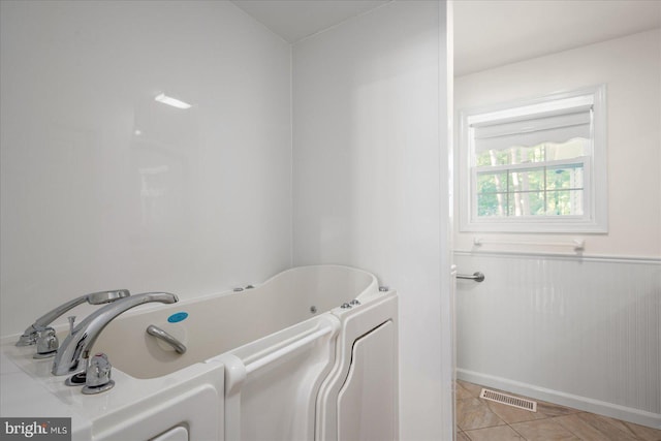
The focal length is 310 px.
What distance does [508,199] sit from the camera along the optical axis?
2357 mm

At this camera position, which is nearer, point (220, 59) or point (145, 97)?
point (145, 97)

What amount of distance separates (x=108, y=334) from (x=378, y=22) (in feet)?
6.24

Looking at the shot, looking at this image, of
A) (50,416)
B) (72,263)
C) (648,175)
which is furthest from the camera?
(648,175)

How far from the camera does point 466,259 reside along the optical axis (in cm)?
241

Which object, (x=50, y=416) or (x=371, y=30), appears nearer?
(x=50, y=416)

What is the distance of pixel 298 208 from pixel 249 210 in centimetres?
36

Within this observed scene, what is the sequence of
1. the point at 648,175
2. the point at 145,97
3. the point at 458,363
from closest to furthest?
the point at 145,97 → the point at 648,175 → the point at 458,363

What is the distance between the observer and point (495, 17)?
5.96 ft

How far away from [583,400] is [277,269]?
2102 millimetres

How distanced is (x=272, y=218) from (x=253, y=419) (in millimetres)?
1233

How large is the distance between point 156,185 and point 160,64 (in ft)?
1.73

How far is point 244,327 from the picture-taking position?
1.58 m

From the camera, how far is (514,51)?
215 centimetres

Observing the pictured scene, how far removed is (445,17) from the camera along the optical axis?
1468 mm

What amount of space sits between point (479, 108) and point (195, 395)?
259cm

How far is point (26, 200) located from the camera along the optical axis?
1.00 meters

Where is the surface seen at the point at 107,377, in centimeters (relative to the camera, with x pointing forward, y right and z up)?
(61, -44, -31)

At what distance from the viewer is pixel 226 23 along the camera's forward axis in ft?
5.41

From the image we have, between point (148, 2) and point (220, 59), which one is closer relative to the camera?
point (148, 2)

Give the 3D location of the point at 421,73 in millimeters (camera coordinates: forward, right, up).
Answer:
(1549, 453, 727)

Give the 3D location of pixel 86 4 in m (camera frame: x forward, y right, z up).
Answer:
(1.14, -0.89, 0.78)

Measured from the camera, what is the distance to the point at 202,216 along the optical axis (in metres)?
1.52
